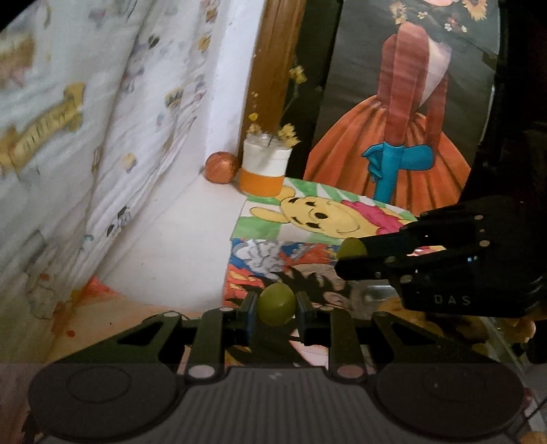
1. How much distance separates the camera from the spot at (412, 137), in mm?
around 684 mm
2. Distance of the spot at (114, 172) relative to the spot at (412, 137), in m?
around 0.809 m
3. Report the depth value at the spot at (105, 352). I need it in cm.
around 6.0 cm
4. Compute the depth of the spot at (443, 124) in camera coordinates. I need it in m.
around 0.646 m
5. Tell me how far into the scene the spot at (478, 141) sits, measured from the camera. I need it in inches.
around 25.8 in
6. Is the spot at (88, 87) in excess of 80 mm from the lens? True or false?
true
